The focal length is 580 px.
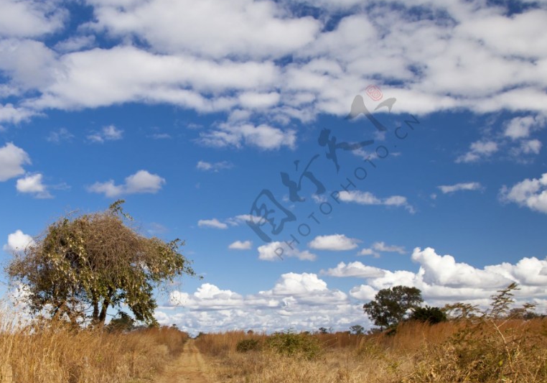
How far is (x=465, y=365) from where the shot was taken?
223 inches

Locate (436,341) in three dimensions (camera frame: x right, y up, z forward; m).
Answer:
(1.75, -1.68, 6.63)

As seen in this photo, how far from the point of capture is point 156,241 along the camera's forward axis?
67.4 feet

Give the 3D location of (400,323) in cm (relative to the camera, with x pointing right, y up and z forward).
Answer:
(247, -267, 1190)

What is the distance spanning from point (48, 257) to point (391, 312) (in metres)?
10.6

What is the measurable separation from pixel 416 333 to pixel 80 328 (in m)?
6.65

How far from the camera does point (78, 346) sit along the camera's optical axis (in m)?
9.66

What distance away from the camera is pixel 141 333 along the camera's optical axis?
2045 centimetres

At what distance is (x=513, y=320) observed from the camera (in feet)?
19.1

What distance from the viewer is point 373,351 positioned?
999 centimetres

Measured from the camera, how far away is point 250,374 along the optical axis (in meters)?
13.6

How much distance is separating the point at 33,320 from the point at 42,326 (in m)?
0.58

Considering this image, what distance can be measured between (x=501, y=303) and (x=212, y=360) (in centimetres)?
1879

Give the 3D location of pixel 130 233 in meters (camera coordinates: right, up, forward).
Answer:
(-4.81, -1.38, 18.80)

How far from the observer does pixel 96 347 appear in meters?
11.1

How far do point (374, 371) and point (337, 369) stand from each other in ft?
8.10

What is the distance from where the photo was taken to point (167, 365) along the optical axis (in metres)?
20.2
